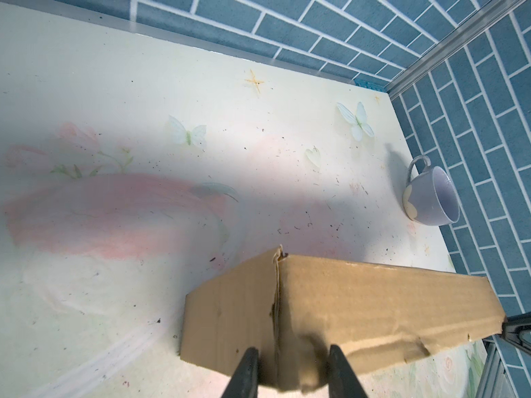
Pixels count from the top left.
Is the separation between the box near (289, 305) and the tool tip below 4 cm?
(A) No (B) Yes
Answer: (B)
